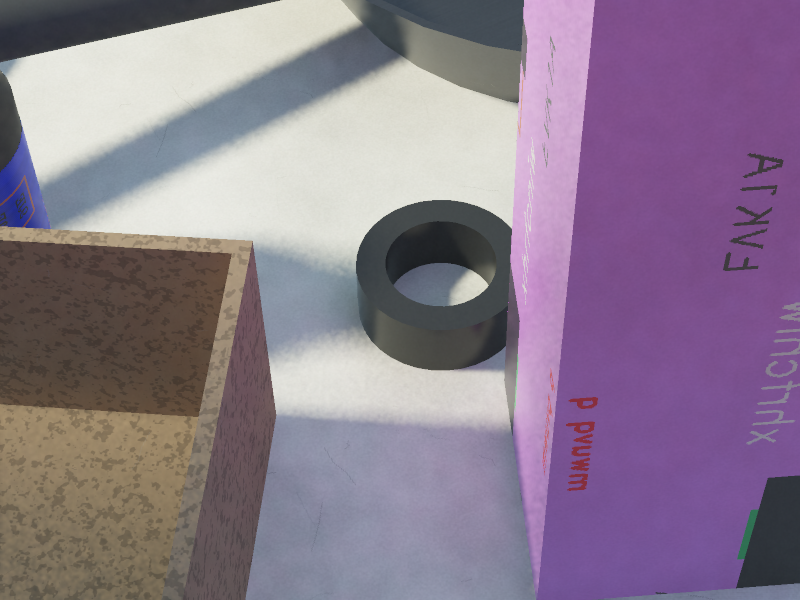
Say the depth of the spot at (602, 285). 32.1 centimeters
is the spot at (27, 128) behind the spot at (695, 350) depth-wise Yes
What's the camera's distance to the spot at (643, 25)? 26.8 centimeters
